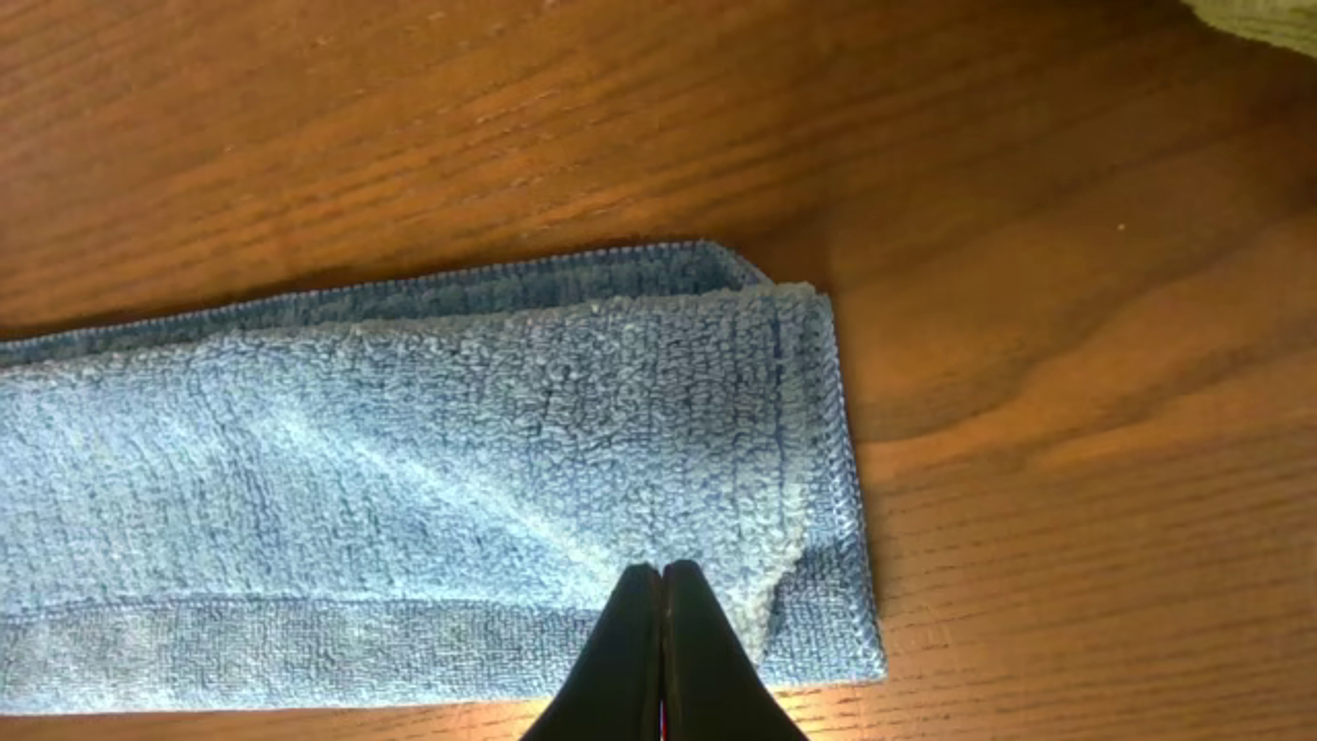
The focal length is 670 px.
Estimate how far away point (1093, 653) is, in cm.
15.4
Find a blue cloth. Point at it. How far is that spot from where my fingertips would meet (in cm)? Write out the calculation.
Where the fingertips would meet: at (651, 613), depth ~ 9.5 cm
Blue cloth: at (344, 482), depth ~ 16.0 cm
Ahead = object depth - fingertip depth = 16.0 - 9.5 = 6.5 cm
Right of the fingertips ~ -7.4 cm
Down from the fingertips ~ -0.7 cm
Straight-line distance = sqrt(ahead**2 + right**2 + down**2) = sqrt(6.5**2 + (-7.4)**2 + (-0.7)**2) = 9.9 cm
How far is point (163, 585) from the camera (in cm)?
18.1
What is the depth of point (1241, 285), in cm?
13.8
